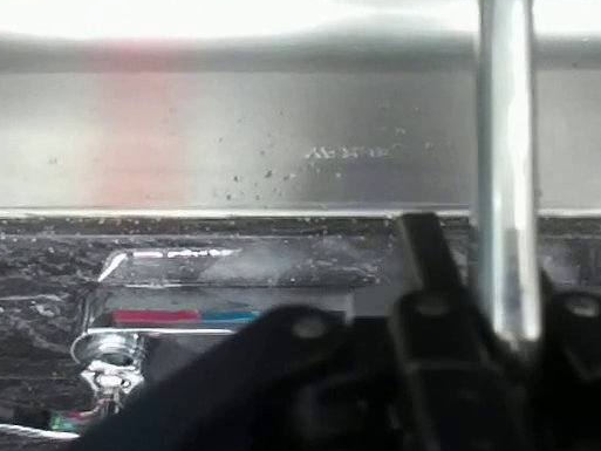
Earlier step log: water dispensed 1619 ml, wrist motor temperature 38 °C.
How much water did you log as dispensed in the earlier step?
1619 ml
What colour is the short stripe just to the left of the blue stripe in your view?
The stripe to the left of the blue one is red.
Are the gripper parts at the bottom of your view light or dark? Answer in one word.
Dark
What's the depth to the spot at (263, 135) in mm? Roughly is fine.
Depth: 413 mm.
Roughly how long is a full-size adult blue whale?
A full-size adult blue whale is roughly 25 to 30 metres long.
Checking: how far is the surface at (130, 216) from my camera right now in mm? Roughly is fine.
Roughly 391 mm.
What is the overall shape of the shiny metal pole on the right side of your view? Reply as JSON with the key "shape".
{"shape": "cylinder"}
